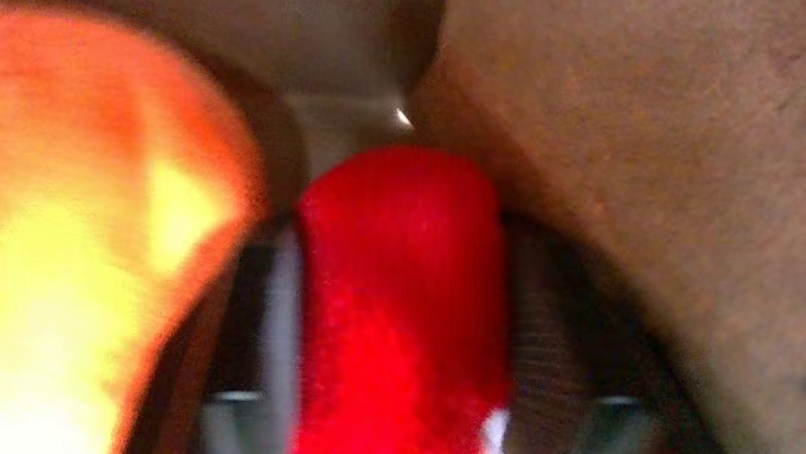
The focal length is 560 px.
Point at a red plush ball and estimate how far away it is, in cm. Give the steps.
Location: (405, 364)
Edges: (304, 334), (506, 346)
Span in the image = √((506 - 304)² + (346 - 334)²) = 202 px
Physical span ≈ 3.0 cm
Distance = focal length × physical span / span in the image = 560 × 3.0 / 202 = 8.3 cm
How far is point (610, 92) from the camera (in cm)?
7.4
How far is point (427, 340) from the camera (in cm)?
7.8
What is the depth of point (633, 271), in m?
0.066
